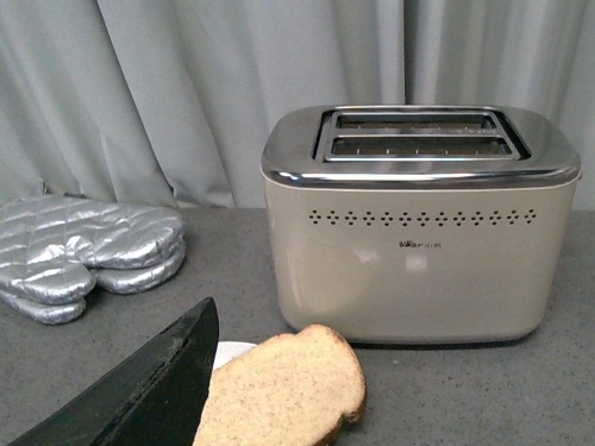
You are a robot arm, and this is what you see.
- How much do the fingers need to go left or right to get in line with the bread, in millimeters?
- 71 mm to the left
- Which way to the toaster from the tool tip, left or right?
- right
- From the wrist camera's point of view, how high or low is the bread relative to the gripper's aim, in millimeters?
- 237 mm down
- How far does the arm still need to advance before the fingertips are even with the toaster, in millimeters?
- 222 mm
